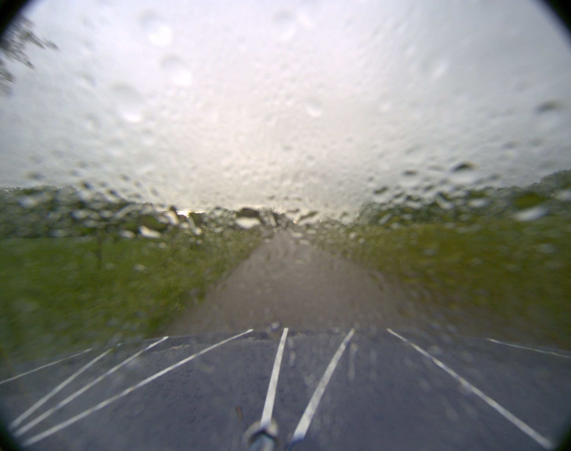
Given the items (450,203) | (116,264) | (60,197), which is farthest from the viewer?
(450,203)

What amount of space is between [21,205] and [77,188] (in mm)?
11390

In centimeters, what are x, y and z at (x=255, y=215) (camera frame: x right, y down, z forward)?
(-939, -362, 6112)

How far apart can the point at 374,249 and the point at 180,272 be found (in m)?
7.75

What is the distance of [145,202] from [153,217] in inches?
152

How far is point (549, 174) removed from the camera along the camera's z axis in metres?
71.6

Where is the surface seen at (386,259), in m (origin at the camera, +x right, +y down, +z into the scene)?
(3.80, 1.22, 7.59)

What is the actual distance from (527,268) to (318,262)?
6473 millimetres

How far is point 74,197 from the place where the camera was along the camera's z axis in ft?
150

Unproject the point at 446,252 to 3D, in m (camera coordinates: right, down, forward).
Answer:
(4.35, 0.68, 5.46)

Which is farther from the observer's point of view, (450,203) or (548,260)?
(450,203)

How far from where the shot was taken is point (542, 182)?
68.0m

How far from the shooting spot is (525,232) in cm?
464

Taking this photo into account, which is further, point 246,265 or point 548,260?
point 246,265

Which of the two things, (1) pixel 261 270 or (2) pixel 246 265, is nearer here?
(1) pixel 261 270

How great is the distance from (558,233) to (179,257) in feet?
33.6

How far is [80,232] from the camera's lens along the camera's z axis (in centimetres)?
4500

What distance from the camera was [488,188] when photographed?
72.9 m

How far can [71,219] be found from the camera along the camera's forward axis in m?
42.9

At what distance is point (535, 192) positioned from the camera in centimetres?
6671

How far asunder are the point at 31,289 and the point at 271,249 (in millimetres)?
12130

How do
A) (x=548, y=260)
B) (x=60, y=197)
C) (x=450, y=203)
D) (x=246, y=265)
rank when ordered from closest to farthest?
(x=548, y=260) < (x=246, y=265) < (x=60, y=197) < (x=450, y=203)

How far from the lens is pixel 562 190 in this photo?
6866 centimetres
